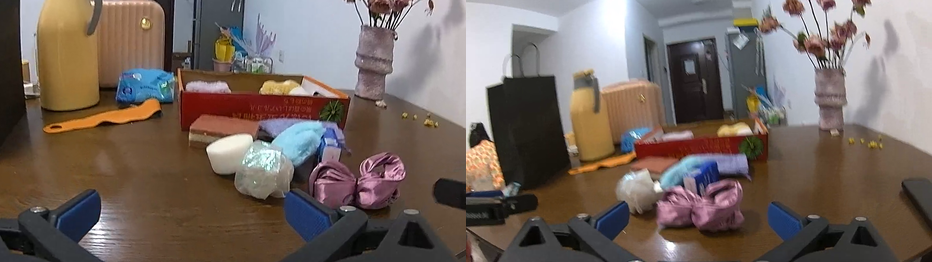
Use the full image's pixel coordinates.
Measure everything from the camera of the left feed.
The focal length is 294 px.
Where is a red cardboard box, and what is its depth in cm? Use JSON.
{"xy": [258, 109], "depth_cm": 49.7}
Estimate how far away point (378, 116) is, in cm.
64.6
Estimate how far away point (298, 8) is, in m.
1.83
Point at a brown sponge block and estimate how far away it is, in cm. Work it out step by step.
Location: (223, 129)
Endpoints: (189, 128), (257, 134)
Span in the image = √((257 - 189)² + (134 - 128)²) = 68 px
Real span ≈ 9.9 cm
Distance from the camera = focal length · real span / span in the image = 294 · 9.9 / 68 = 42.8 cm
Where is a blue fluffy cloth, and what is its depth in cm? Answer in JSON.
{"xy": [299, 139], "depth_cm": 34.8}
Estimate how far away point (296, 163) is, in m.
0.34
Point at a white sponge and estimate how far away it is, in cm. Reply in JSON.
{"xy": [229, 153], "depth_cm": 35.7}
